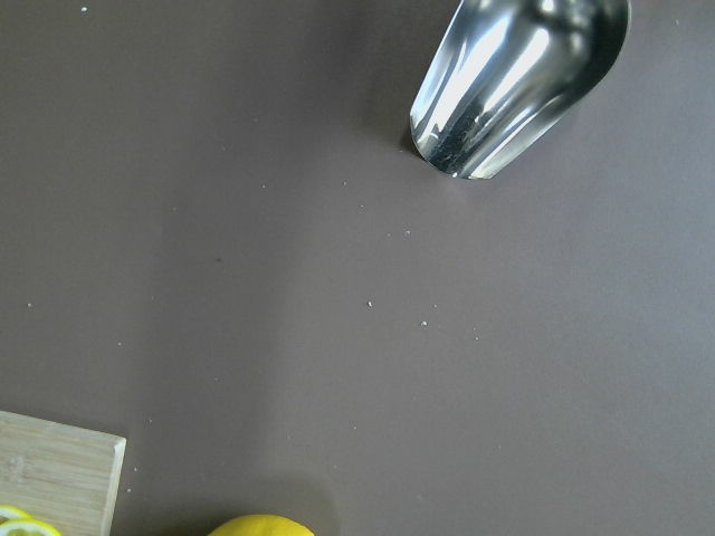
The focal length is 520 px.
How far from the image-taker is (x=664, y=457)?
368 mm

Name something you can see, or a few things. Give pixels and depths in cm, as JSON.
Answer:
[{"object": "metal scoop", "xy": [513, 84], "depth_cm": 32.4}]

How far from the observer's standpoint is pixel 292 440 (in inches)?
14.24

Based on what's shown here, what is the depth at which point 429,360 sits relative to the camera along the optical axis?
0.359 m

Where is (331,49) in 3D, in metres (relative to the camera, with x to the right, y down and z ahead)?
(-0.018, -0.144, 0.342)

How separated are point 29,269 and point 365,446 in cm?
26.0

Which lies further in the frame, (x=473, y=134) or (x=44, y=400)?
(x=44, y=400)

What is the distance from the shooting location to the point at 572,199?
353mm

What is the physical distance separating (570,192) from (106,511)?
38.3cm

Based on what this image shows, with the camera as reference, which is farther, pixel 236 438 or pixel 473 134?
pixel 236 438

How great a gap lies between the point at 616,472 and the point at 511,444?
79 mm

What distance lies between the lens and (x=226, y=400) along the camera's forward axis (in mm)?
358

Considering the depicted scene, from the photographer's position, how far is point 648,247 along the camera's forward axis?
0.356 m

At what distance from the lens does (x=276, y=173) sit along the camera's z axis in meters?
0.347

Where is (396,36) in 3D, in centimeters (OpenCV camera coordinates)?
(2.5, -15.3, 34.3)

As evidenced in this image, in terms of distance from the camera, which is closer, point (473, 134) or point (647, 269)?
point (473, 134)

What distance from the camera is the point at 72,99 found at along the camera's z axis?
34.1cm

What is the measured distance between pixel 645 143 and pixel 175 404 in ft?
1.209
